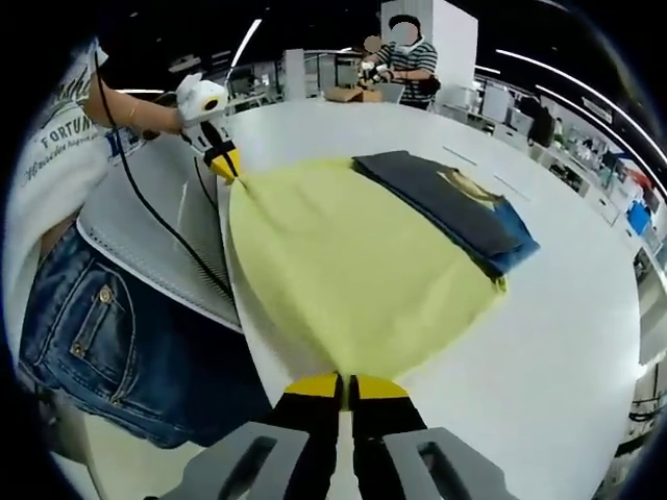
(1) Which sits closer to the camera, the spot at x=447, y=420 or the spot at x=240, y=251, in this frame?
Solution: The spot at x=447, y=420
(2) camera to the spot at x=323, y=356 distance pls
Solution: 0.141m
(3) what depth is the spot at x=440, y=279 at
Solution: 0.187m
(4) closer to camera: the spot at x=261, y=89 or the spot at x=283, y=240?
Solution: The spot at x=283, y=240
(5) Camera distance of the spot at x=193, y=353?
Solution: 0.177m
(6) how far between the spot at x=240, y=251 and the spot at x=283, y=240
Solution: 0.046m
